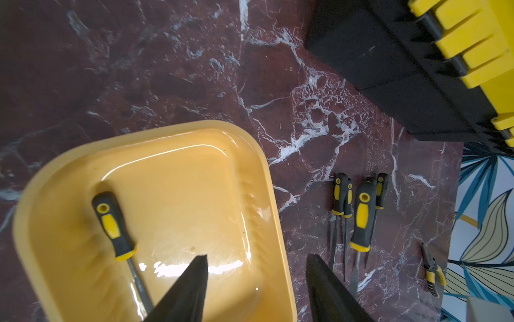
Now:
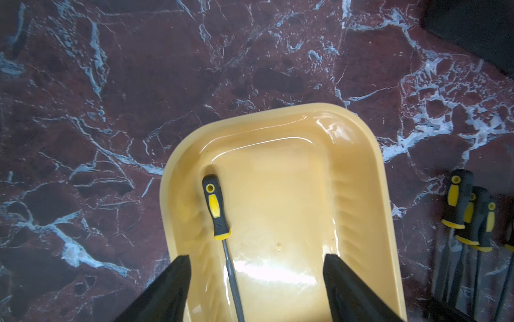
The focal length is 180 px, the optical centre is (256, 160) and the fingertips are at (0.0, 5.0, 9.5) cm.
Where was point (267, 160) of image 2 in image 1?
[174, 169]
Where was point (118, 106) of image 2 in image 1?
out of view
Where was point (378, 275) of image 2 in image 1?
[274, 258]
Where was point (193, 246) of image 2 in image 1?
[85, 275]
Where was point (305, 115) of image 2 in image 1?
[205, 130]
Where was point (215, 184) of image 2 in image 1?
[109, 203]
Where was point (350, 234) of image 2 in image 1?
[255, 226]
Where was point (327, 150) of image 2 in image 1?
[232, 155]
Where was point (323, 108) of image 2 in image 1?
[218, 125]
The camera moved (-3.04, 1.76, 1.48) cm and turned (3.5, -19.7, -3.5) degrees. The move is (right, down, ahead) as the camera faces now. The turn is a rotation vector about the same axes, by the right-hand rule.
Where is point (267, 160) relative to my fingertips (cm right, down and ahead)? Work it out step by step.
Same point in image 1: (174, 169)
Lens distortion: small
Corrected for the turn = (174, 169) rotated by (-3.5, 19.7, 3.5) degrees = (240, 176)
Disparity in x = 240 − 267 = -27 px
Pixels from centre = 240 − 256 = -16 px
Depth = (focal length × move right − pixels from centre × move ahead) ÷ disparity = (180 × (-3.04) − (-16) × 1.48) ÷ (-27) = (-547.2 − (-23.68)) ÷ (-27) = -523.52 ÷ (-27) = 19.4 cm
Right of the camera = (x − centre x) × depth ÷ focal length = (267 − 256) × 19.4 ÷ 180 = 1.2 cm
Down from the camera = (y − centre y) × depth ÷ focal length = (160 − 160) × 19.4 ÷ 180 = 0.0 cm
From the fingertips = (right, down, depth) − fingertips = (1.2, 0.0, 19.4) − (0.0, 5.0, 9.5) = (1.2, -5.0, 9.9) cm
Would the fingertips close on that exact spot? no
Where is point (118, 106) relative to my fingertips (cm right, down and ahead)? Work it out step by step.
Same point in image 1: out of view, so can't triangulate
Estimated depth ≈ 18.1 cm
Right of the camera ≈ -13.9 cm
Down from the camera ≈ -5.0 cm
From the fingertips = (right, down, depth) − fingertips = (-13.9, -5.0, 18.1) − (0.0, 5.0, 9.5) = (-13.9, -10.0, 8.6) cm
Would the fingertips close on that exact spot? no
